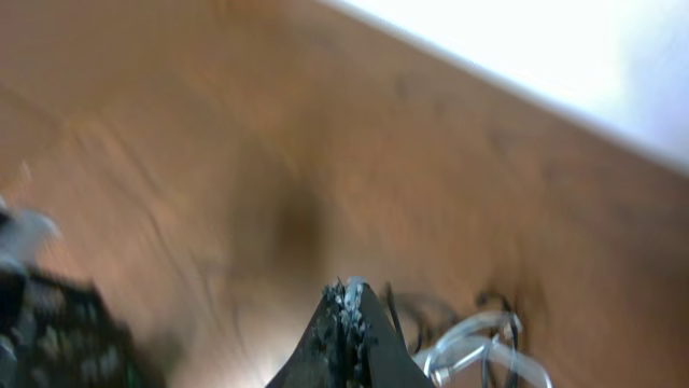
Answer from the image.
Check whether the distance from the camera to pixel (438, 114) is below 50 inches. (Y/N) Y.
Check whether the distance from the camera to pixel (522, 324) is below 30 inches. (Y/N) Y.
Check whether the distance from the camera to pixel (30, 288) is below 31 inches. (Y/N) Y.
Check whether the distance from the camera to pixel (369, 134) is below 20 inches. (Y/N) N.
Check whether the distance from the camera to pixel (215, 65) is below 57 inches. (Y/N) Y.
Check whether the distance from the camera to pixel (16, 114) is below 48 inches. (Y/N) Y.
